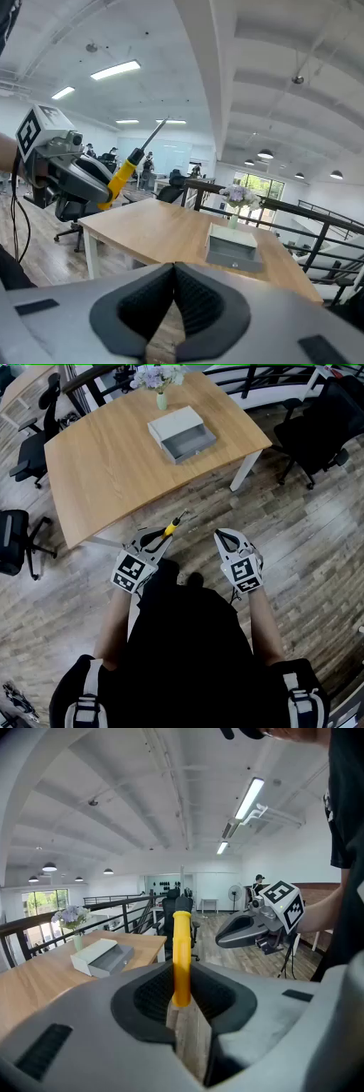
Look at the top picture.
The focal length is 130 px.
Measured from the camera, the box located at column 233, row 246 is 1.9 feet away.
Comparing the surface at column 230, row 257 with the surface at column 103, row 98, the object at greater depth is the surface at column 103, row 98.
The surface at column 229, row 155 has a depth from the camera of 19.4 feet.
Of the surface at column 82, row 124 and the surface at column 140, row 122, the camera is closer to the surface at column 82, row 124.
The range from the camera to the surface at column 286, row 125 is 12.3 feet.
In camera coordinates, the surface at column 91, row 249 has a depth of 2.0 feet.
